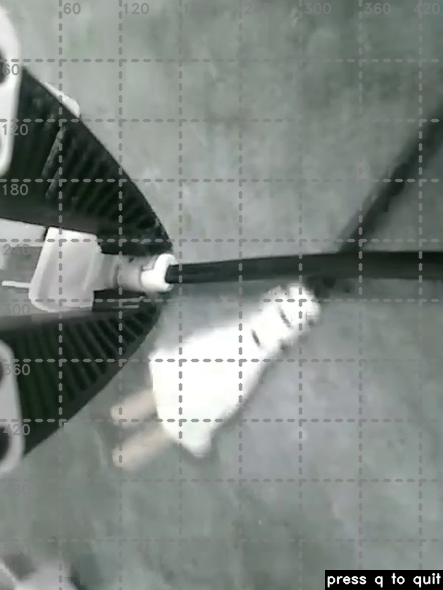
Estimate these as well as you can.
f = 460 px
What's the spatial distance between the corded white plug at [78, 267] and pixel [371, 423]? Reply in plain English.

Measured point to point, the corded white plug at [78, 267] and pixel [371, 423] are 8.6 cm apart.

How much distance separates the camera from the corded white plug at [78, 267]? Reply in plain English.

The depth of the corded white plug at [78, 267] is 12.8 cm.

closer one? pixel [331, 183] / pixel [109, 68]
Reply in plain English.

Between pixel [109, 68] and pixel [331, 183], the nearer to the camera turns out to be pixel [331, 183].

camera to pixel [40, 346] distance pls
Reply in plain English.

Relative to the camera, pixel [40, 346] sits at a depth of 8.7 cm.

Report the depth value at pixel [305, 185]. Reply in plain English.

Relative to the camera, pixel [305, 185] sits at a depth of 10.3 cm.

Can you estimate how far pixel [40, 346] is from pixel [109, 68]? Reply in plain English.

The distance separating pixel [109, 68] and pixel [40, 346] is roughly 9.4 cm.

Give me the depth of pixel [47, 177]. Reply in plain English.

The camera is separated from pixel [47, 177] by 8.4 cm.

